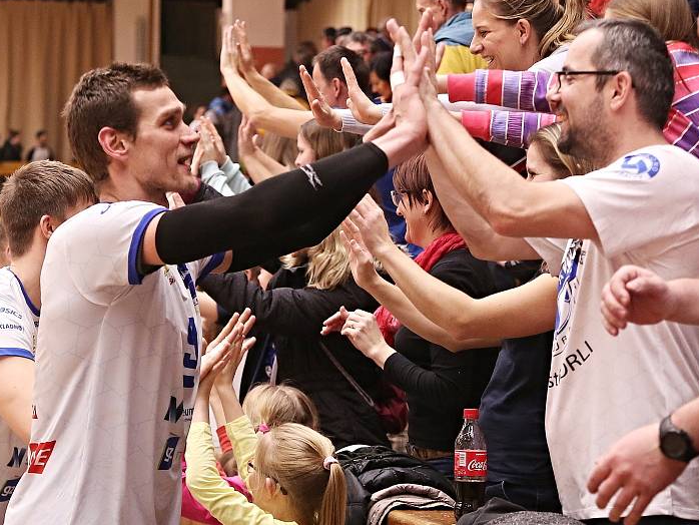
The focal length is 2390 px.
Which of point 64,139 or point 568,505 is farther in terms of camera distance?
point 64,139

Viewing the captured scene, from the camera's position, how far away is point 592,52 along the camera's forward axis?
479 centimetres

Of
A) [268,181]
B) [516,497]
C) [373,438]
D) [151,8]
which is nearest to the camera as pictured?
[268,181]

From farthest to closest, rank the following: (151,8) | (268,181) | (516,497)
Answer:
1. (151,8)
2. (516,497)
3. (268,181)

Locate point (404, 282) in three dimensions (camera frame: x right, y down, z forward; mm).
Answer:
(134, 48, 5879)

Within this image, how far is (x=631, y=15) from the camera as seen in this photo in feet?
19.5

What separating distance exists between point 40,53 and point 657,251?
32391 millimetres

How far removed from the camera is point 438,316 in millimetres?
5746

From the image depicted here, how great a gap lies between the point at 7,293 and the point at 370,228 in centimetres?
100

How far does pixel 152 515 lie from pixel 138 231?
712 mm

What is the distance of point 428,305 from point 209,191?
2.10 metres

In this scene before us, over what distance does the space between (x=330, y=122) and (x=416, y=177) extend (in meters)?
0.43

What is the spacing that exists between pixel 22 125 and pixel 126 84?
30651 millimetres

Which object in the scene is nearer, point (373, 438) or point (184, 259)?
point (184, 259)

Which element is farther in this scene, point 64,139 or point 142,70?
point 64,139

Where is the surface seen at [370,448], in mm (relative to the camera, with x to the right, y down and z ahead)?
(61, 554, 7113)

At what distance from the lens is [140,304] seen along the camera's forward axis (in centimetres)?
503

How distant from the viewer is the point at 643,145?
4697 millimetres

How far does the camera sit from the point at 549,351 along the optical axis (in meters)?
5.57

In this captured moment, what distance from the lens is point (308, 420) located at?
24.3 ft

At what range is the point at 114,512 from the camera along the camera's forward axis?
4.94 m

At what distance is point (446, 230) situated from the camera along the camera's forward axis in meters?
7.01

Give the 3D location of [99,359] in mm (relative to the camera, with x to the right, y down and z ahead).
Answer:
(-518, 200, 4948)
